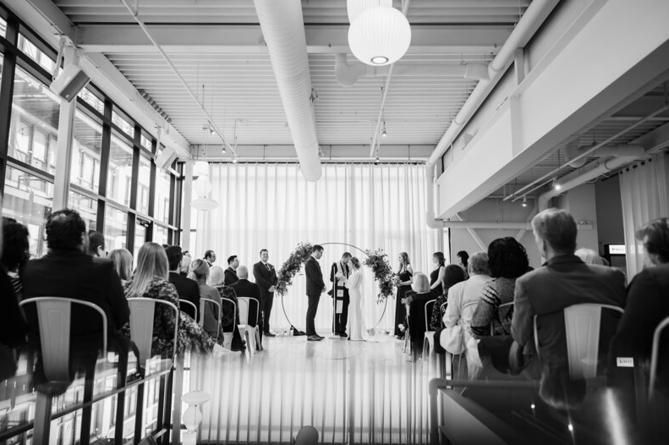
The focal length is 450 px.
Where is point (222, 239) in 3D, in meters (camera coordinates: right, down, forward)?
(-2.61, 0.40, 10.41)

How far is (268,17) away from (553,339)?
359 centimetres

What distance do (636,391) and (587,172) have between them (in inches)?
335

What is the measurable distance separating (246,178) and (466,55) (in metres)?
5.97

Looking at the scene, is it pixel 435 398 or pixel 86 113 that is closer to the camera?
pixel 435 398

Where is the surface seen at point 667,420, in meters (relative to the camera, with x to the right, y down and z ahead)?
(0.85, 0.51, 1.15)

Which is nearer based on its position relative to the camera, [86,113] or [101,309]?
[101,309]

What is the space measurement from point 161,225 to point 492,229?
7879 mm

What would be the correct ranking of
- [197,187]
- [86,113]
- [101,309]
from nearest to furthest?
[101,309] < [86,113] < [197,187]

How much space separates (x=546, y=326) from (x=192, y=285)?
254cm

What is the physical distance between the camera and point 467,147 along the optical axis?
769 cm

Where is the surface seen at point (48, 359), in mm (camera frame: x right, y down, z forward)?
(-1267, 605, 1983)

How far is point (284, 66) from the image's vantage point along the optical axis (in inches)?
202

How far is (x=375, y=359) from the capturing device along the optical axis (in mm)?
5194

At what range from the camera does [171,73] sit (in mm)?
6962

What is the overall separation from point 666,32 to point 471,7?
2.68 m

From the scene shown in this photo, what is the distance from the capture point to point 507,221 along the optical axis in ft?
38.0

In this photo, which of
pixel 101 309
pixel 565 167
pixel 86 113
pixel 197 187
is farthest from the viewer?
pixel 565 167

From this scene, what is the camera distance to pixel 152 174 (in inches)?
365

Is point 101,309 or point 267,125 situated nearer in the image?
point 101,309

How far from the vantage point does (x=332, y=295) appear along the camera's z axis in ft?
28.5

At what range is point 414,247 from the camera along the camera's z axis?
10356 millimetres

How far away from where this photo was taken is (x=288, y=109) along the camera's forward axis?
6415mm
